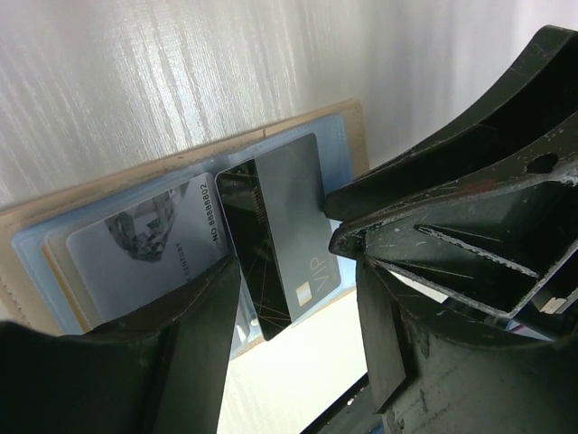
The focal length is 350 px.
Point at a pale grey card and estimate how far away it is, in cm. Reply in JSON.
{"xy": [136, 249], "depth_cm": 12.4}
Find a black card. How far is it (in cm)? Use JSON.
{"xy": [248, 254], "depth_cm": 15.1}
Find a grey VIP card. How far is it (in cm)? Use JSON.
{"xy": [298, 227], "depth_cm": 16.7}
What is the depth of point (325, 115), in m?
0.163
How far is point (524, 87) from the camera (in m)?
0.140
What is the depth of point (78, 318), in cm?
12.2
